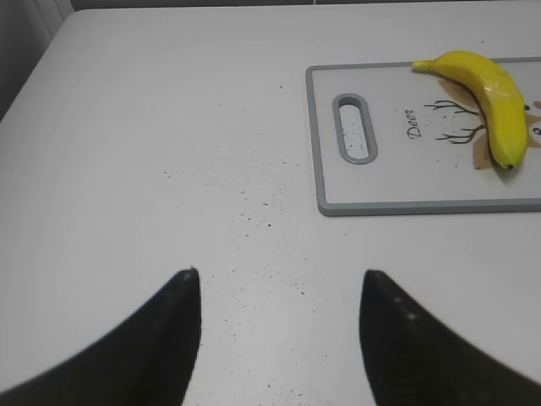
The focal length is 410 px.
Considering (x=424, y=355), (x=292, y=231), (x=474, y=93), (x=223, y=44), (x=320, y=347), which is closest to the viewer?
(x=424, y=355)

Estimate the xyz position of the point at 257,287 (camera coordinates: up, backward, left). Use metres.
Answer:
(-0.083, -0.357, 0.014)

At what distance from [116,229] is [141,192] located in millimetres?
47

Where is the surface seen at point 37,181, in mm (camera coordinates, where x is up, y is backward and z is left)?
(9, -439, 248)

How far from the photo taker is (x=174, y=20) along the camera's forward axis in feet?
2.050

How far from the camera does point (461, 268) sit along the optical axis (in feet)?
1.186

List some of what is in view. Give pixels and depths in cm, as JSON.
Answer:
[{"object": "board", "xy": [397, 181], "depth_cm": 41.8}]

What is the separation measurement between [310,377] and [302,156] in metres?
0.224

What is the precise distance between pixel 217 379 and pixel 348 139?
275 mm

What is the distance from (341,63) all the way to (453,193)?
0.778 feet

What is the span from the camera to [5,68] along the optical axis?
0.574 metres

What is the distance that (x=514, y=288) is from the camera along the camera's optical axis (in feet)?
1.143

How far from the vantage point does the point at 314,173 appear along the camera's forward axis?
429 mm

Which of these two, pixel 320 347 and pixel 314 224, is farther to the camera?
pixel 314 224

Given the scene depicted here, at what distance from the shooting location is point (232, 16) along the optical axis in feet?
2.054

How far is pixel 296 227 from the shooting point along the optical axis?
39.2cm

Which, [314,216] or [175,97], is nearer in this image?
[314,216]

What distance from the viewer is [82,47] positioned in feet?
1.932
